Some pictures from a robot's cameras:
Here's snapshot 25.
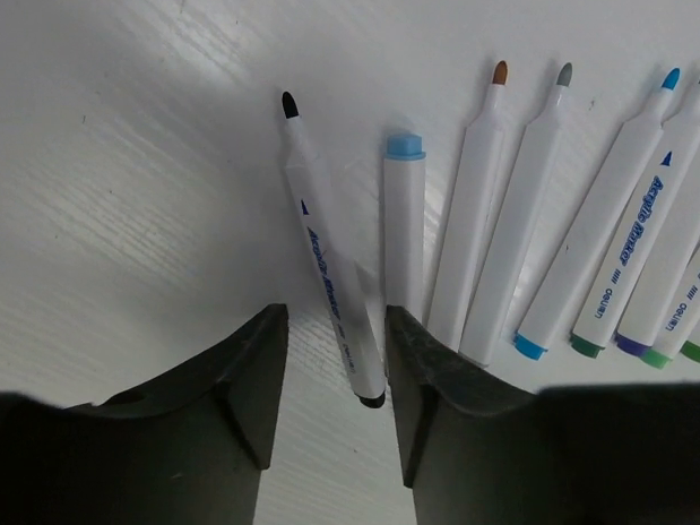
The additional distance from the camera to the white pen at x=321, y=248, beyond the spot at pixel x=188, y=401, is 6.8 cm.
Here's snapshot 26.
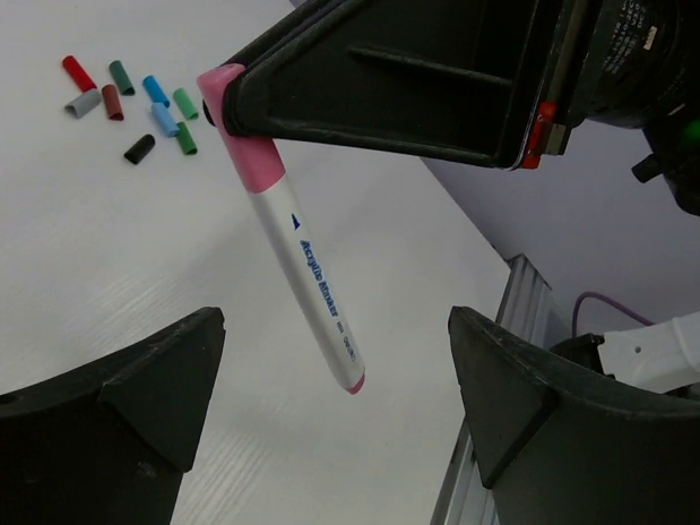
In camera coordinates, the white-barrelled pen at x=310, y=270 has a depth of 14.4 cm.
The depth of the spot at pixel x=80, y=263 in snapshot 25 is 13.5 cm.
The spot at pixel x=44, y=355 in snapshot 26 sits 27.5 cm from the camera.
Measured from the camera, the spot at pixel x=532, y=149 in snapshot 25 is 14.6 cm away.
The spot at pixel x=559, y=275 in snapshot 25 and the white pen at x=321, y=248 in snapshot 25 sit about 9.0 cm from each other.
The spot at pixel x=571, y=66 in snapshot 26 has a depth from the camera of 13.2 cm.
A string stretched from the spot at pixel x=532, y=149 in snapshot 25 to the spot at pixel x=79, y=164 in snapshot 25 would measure 14.0 cm.
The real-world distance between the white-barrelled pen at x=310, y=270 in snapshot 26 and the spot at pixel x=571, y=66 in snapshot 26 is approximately 10.1 cm.
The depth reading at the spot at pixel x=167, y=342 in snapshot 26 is 10.9 cm.
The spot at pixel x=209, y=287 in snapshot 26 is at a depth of 36.8 cm.
